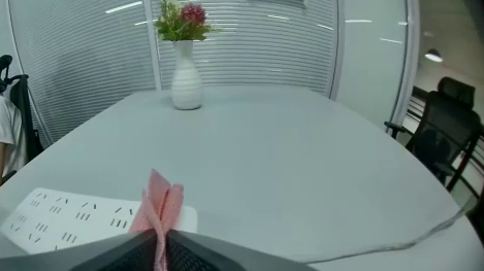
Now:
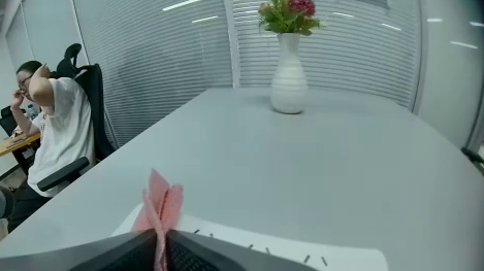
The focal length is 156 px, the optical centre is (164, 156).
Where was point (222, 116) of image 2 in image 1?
[130, 118]
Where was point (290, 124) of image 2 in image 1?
[183, 118]
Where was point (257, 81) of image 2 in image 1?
hidden
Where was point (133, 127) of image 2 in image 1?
hidden
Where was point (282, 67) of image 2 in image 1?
[178, 70]
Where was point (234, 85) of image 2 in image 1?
[157, 87]
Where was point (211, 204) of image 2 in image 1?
[88, 186]
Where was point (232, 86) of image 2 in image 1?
[156, 88]
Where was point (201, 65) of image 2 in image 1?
[127, 70]
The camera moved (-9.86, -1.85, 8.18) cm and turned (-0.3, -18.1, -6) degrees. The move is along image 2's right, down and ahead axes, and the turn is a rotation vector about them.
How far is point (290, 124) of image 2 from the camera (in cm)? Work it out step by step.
Same point in image 1: (183, 118)
Lens distortion: too large to triangulate
Estimated depth ≈ 29.4 cm
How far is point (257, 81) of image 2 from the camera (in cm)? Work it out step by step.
Same point in image 1: hidden, so can't triangulate
Estimated depth ≈ 68.7 cm
